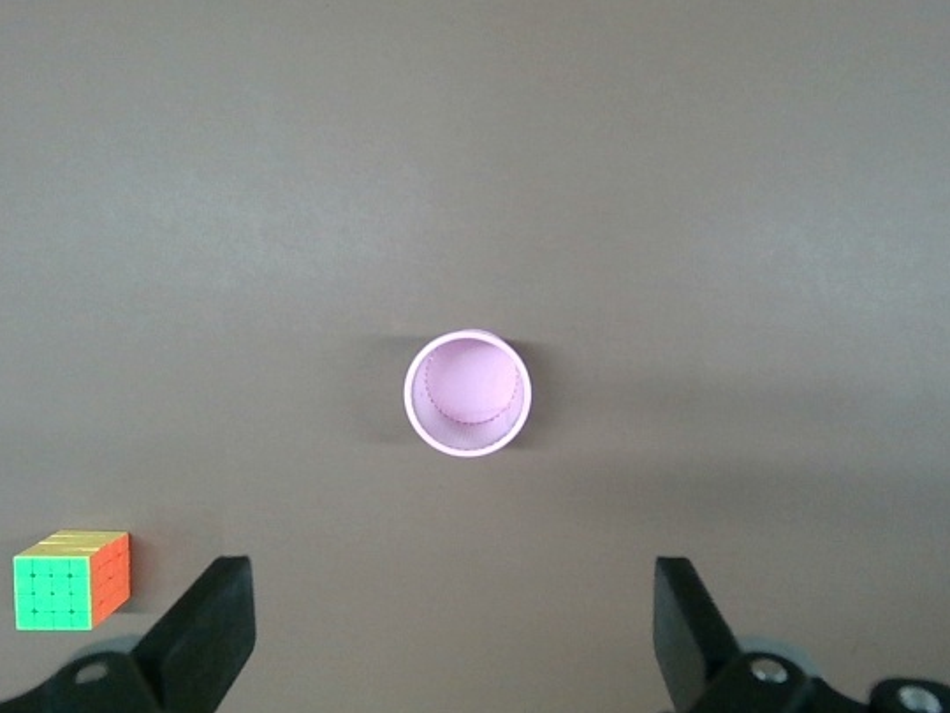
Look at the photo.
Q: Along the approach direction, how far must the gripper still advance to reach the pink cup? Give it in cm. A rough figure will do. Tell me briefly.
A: About 41 cm along the axis.
